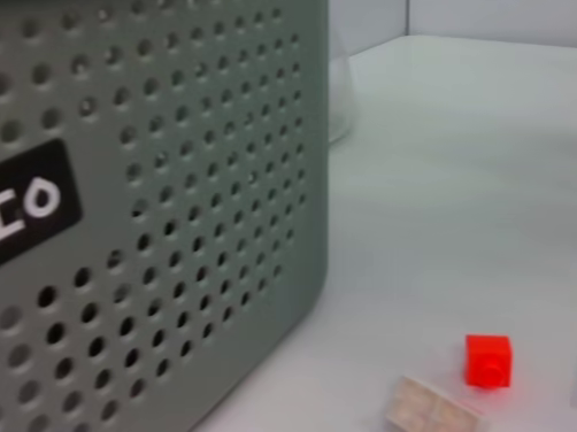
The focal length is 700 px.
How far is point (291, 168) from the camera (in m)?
0.25
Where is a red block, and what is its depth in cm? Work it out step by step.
Pixel: (489, 352)
Edge pixels: (489, 336), (489, 388)
Size in pixels = 388 − 336 = 52 px
True size ≈ 1.8 cm
Depth = focal length × true size ÷ size in pixels = 700 × 1.8 ÷ 52 = 24.2 cm
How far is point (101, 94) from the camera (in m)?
0.17
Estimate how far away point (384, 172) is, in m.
0.45
